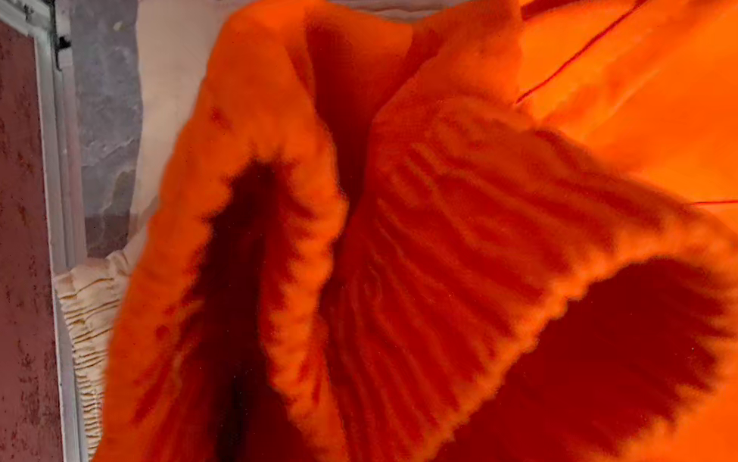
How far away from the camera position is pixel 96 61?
0.272 metres

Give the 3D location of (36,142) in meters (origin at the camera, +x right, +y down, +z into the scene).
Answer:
(-0.226, -0.058, 0.317)

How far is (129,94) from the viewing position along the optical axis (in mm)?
269

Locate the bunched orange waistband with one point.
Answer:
[549, 323]

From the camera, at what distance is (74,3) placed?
27.7 cm

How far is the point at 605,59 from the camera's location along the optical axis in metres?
0.163

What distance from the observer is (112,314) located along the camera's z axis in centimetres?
22.8

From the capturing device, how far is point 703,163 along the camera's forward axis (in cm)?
18.1

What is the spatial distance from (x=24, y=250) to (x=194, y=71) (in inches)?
6.63

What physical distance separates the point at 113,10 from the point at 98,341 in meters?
0.172

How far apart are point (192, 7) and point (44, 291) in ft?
0.667

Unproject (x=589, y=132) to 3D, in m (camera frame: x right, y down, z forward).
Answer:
(0.059, -0.024, 0.168)

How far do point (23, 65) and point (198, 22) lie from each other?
173mm

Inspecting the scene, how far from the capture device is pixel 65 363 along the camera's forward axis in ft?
1.011

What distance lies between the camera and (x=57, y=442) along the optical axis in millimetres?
297
